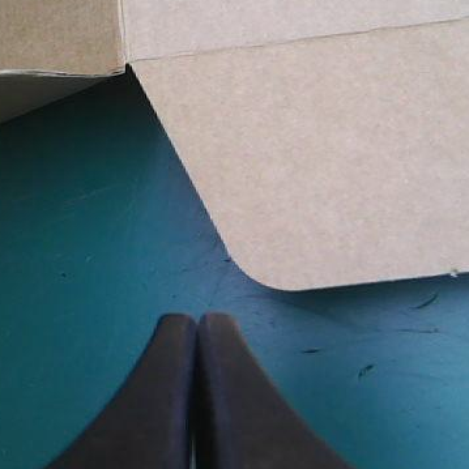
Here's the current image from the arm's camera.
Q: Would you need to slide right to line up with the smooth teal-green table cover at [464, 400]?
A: yes
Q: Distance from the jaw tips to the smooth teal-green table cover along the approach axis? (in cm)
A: 7.5 cm
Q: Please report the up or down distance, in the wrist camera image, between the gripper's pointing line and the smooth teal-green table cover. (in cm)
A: down 6.8 cm
